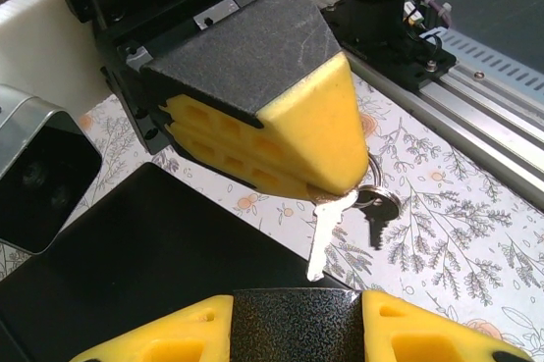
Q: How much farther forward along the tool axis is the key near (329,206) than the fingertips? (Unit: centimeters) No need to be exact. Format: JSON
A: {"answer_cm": 3}
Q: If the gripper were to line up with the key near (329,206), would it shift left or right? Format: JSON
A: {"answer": "right"}
